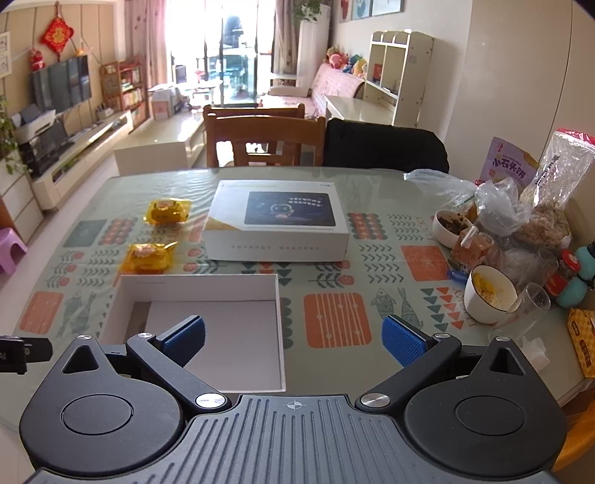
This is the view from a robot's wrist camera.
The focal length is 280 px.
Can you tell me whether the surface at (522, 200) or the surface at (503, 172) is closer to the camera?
the surface at (522, 200)
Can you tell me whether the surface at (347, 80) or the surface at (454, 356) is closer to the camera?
the surface at (454, 356)
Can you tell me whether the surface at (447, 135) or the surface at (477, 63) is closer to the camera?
the surface at (477, 63)
